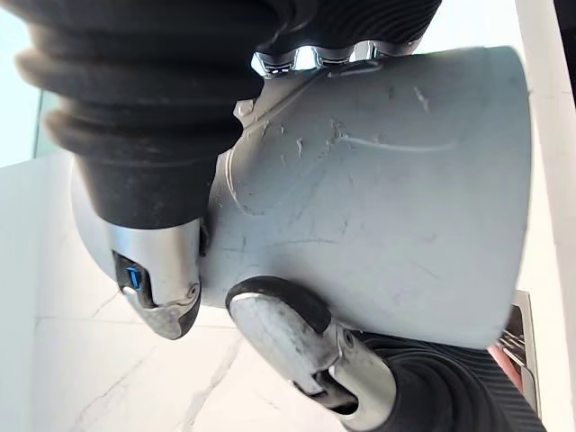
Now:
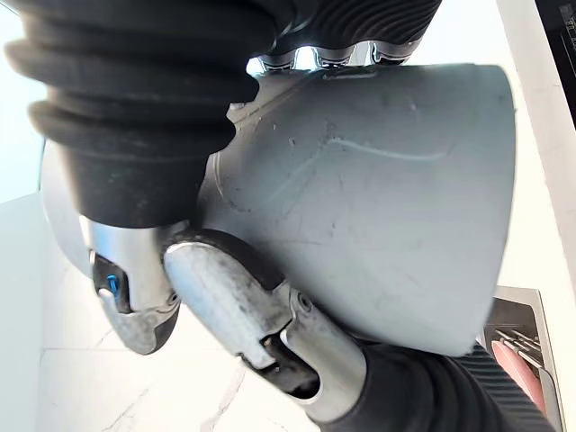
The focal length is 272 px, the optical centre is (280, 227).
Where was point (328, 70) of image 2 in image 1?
on the gripper
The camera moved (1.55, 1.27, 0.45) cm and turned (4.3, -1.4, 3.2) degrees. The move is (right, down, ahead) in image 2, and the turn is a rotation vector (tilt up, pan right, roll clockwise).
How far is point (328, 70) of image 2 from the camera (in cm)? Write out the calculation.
In image 1: it moves with the camera, so can't triangulate
Estimated depth ≈ 8.0 cm
